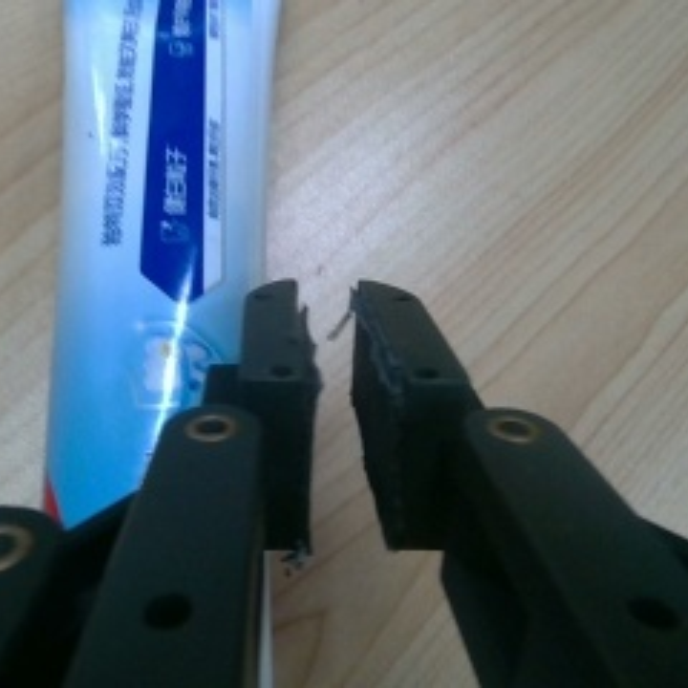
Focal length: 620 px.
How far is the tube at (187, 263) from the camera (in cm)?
11.6
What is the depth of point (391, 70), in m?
0.164
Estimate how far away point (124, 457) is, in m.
0.094
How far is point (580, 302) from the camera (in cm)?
14.7
